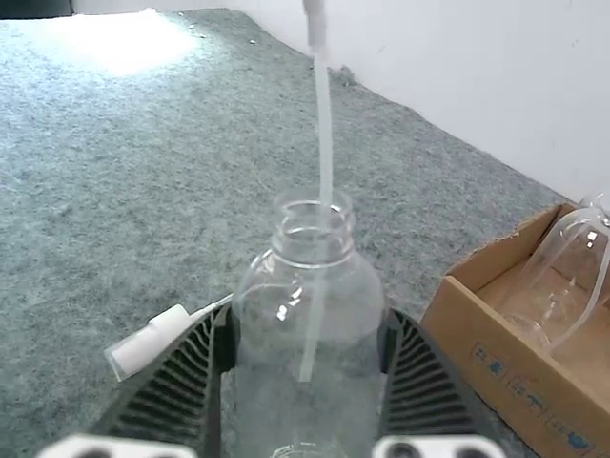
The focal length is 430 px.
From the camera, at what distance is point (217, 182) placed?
347 mm

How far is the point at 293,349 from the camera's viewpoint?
11.6 cm

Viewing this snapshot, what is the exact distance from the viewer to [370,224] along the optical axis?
0.343m

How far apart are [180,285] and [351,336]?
171mm

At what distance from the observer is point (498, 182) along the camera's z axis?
43.9 cm

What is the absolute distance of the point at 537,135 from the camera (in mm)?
443

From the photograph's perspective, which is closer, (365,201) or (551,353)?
(551,353)

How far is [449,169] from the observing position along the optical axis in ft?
1.444

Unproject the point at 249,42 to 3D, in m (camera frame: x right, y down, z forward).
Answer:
(-0.091, -0.265, 0.611)

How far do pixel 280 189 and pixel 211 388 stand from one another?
0.270 metres

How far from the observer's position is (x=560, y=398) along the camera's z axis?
199 millimetres

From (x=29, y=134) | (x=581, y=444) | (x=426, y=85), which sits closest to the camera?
(x=581, y=444)

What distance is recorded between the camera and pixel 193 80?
0.483 metres

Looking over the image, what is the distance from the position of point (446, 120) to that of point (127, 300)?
40.6 centimetres

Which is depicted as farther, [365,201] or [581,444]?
[365,201]

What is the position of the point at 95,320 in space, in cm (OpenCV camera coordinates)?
(-11.7, 4.9, 23.2)

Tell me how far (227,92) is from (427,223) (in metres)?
0.270
